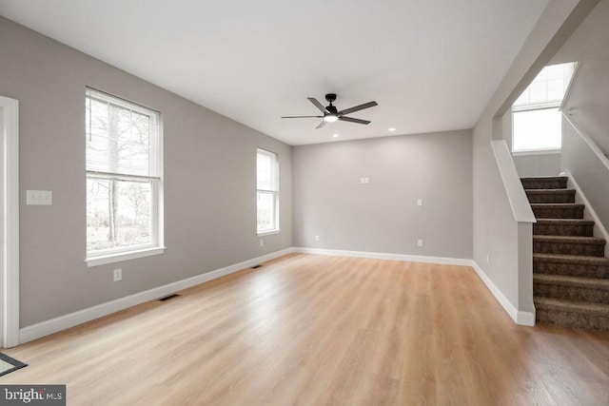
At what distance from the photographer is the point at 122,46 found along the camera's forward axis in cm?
273

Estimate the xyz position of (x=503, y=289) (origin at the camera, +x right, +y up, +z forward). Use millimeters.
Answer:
(2313, -1005, 3314)

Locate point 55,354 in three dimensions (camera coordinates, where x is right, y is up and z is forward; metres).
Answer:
(-1.95, -1.19, 2.24)

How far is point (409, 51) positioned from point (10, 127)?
357cm

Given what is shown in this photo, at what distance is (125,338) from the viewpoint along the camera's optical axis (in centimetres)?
250

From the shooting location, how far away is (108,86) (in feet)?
10.1

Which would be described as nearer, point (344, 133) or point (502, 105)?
point (502, 105)

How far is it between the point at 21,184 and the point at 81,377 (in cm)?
167

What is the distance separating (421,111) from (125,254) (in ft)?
15.0

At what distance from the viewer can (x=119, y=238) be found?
3291 mm

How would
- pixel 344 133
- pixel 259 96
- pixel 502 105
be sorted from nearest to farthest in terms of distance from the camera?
pixel 502 105 < pixel 259 96 < pixel 344 133

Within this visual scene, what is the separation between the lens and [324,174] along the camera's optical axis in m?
6.70

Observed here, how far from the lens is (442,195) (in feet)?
18.6

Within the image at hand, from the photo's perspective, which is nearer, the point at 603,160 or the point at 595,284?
the point at 595,284

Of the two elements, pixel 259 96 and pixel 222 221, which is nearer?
pixel 259 96

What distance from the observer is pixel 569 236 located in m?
3.58

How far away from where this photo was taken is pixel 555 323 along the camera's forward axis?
2785mm

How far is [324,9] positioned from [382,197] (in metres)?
4.46

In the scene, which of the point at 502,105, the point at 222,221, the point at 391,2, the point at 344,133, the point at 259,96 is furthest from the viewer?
the point at 344,133

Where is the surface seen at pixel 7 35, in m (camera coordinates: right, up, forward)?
(-2.43, 1.37, 2.33)

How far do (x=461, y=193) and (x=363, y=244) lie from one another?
2.21m

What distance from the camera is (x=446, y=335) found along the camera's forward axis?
258 centimetres

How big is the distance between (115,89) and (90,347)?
2.59 meters
